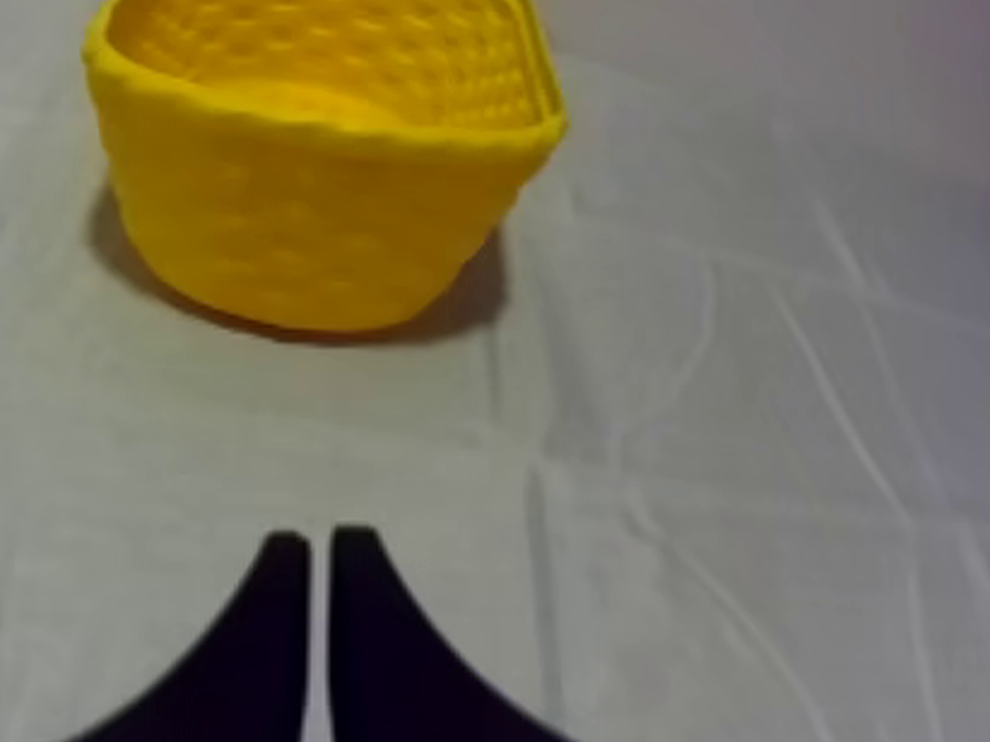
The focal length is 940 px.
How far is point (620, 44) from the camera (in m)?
0.616
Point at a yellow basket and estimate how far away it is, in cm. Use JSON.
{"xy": [321, 75], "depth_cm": 49.6}
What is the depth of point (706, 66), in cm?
62.5
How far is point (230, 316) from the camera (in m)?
0.376
